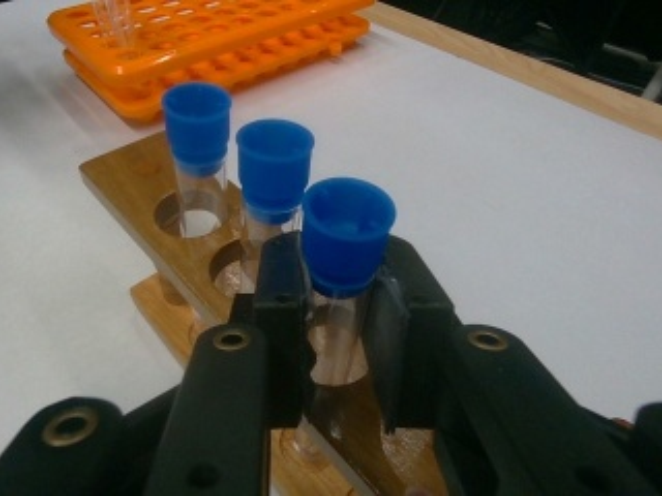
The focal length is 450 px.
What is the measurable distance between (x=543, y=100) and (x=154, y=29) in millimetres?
299

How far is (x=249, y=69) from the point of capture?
336mm

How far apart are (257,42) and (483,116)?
17.5 cm

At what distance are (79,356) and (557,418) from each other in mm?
193

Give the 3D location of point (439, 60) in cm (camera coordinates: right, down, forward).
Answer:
(9.4, -16.4, 40.3)

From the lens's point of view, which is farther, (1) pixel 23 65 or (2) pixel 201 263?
(1) pixel 23 65

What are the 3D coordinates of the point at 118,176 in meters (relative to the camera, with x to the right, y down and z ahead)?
(-0.070, -0.024, 0.142)

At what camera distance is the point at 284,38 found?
0.36 meters

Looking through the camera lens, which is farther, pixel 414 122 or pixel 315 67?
pixel 315 67

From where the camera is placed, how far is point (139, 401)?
17.7cm

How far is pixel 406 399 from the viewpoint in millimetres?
78

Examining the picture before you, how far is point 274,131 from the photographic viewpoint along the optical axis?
0.262ft

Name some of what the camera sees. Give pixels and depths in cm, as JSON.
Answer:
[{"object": "wooden rack", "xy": [131, 172], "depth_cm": 14.4}]

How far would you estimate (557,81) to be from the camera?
43.2 cm

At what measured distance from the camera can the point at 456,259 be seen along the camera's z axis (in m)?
0.24

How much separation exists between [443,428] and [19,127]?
34.9cm

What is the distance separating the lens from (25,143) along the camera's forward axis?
0.29 metres

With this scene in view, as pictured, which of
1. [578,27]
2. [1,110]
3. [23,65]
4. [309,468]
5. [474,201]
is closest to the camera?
[309,468]
